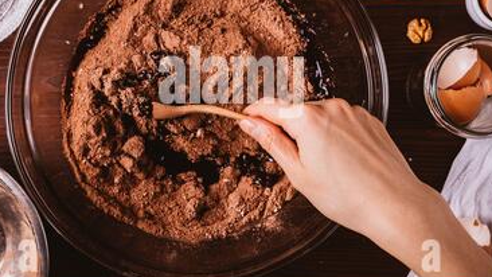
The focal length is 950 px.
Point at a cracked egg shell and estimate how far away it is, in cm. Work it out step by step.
Pixel: (461, 102)
Edge pixels: (441, 105), (484, 98)
Size in pixels = sqrt((484 - 441)^2 + (105 - 98)^2) = 44 px
True size ≈ 3.5 cm
Depth = focal length * true size / size in pixels = 950 * 3.5 / 44 = 75.6 cm
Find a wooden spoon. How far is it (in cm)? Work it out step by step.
Pixel: (191, 110)
Edge pixels: (153, 110), (246, 116)
Size in pixels = sqrt((246 - 153)^2 + (116 - 110)^2) = 93 px
True size ≈ 7.1 cm
Depth = focal length * true size / size in pixels = 950 * 7.1 / 93 = 72.5 cm
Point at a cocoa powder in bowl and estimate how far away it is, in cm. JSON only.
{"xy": [186, 149], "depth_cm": 74.0}
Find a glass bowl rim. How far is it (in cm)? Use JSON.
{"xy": [30, 22], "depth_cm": 74.8}
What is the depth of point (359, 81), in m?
0.770
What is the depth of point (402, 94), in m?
0.781
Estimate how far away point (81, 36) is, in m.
0.757
